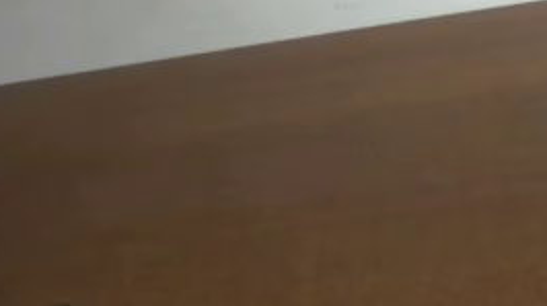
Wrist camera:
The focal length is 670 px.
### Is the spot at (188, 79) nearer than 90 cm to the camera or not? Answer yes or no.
yes

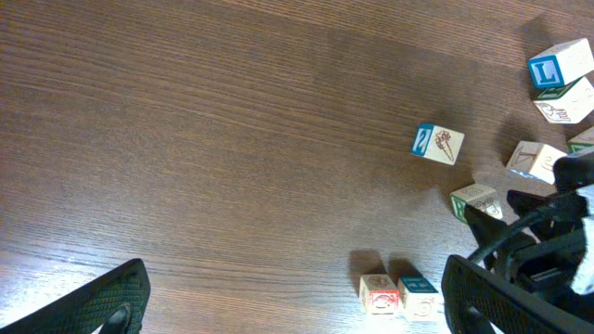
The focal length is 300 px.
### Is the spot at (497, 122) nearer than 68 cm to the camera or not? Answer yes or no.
yes

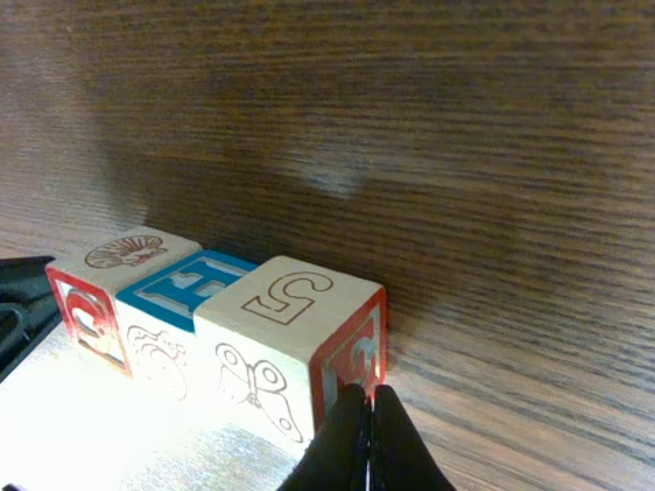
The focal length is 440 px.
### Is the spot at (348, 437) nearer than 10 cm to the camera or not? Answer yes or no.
yes

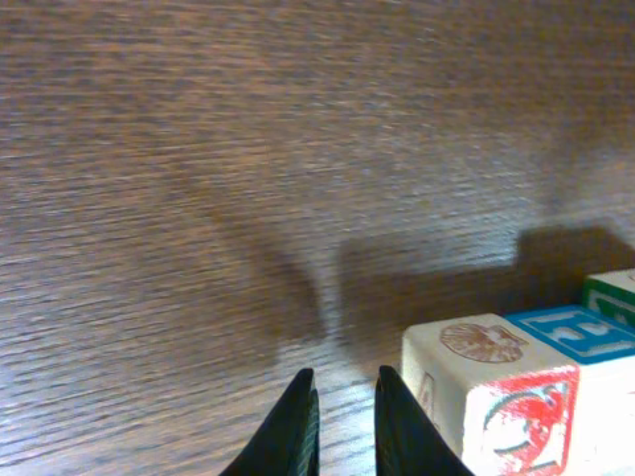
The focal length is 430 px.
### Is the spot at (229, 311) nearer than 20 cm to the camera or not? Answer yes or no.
yes

